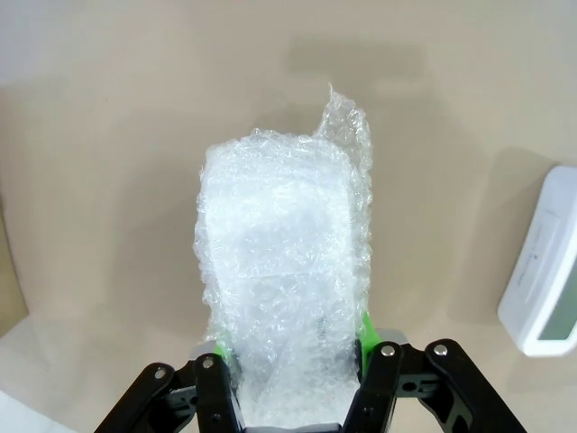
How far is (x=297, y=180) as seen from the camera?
100mm

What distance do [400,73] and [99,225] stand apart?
0.770ft

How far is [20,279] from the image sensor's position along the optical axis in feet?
0.824

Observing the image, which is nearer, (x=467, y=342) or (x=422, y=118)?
(x=422, y=118)

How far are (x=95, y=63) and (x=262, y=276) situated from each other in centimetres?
19.7

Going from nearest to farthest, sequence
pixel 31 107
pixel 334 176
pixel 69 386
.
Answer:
pixel 334 176 → pixel 31 107 → pixel 69 386

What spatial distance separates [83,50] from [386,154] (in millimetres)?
222

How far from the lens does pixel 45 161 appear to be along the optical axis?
0.208m

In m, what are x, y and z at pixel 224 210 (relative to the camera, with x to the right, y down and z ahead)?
(-0.021, -0.004, 0.102)

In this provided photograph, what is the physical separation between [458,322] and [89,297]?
1.015 feet

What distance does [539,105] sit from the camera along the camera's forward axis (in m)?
0.168

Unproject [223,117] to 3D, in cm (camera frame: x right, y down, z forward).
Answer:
(-4.2, -6.3, 19.0)

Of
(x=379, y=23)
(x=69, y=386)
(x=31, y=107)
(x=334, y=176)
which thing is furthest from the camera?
(x=69, y=386)

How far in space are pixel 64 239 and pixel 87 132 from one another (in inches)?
3.77

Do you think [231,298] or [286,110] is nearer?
[231,298]

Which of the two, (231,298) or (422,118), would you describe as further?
(422,118)

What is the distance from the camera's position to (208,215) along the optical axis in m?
0.103

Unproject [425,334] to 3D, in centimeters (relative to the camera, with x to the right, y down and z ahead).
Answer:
(10.4, 8.7, 23.1)

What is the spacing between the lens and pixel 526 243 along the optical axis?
0.647 ft

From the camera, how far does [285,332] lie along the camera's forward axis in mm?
110

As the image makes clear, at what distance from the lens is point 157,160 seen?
202mm

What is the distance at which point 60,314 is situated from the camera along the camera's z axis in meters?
0.258

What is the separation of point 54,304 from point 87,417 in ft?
0.640
